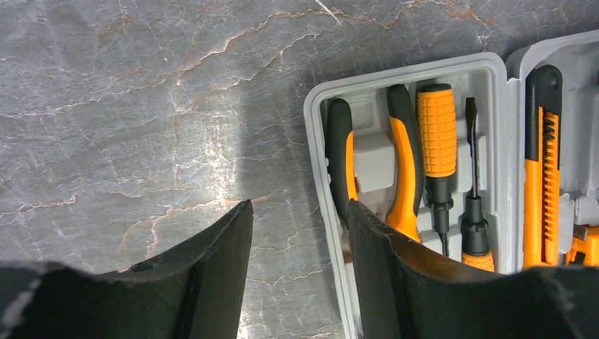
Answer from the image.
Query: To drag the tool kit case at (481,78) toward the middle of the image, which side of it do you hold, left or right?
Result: left
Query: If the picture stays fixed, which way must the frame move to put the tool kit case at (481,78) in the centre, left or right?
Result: right
